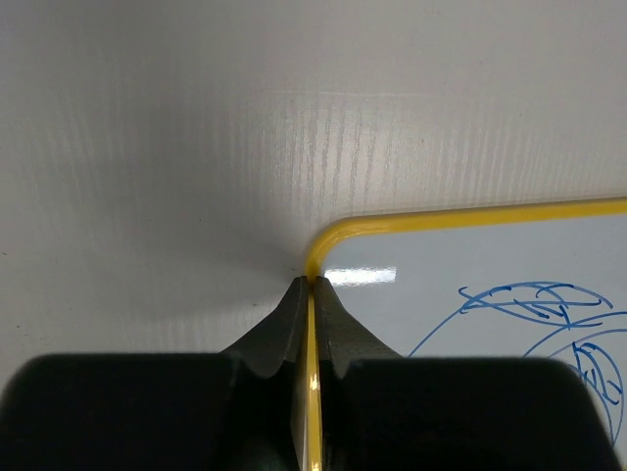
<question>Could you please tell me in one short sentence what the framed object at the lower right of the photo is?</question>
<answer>It looks like a whiteboard with a yellow frame.</answer>
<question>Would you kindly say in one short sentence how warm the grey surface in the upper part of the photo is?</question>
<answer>I'm sorry, but the temperature of the grey surface can't be told from the photo.</answer>
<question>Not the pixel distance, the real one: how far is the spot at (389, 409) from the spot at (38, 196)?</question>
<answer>about 14.1 centimetres</answer>
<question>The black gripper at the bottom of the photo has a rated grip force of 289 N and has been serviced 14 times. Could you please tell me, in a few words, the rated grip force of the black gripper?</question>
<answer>289 N</answer>
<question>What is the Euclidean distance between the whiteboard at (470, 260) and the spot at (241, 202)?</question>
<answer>about 10.3 centimetres</answer>
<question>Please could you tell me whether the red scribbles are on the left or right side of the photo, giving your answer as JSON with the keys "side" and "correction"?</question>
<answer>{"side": "right", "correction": "The scribbles are blue, not red."}</answer>
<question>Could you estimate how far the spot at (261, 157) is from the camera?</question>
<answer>about 13.8 centimetres</answer>
